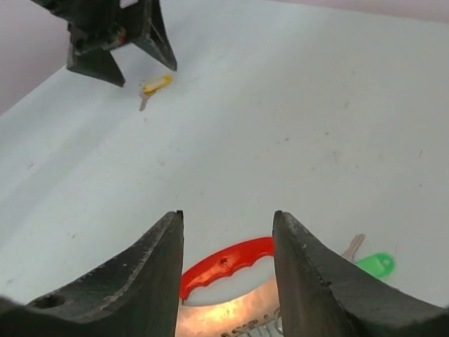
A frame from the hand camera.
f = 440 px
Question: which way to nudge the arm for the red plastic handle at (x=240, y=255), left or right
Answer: right

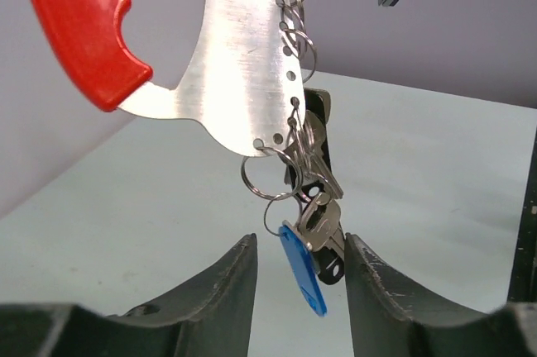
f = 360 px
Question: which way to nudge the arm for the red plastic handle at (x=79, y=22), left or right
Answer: left

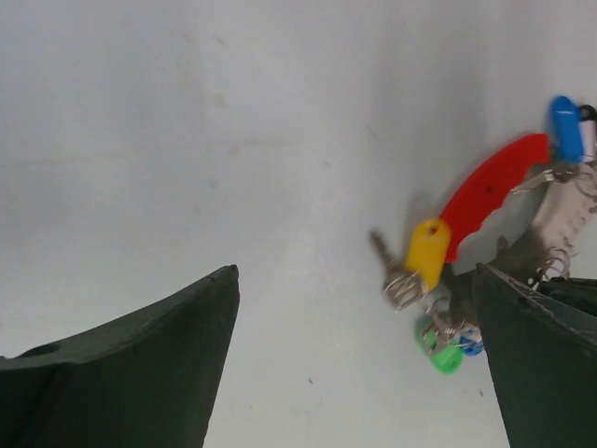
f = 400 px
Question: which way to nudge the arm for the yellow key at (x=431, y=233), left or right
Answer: right

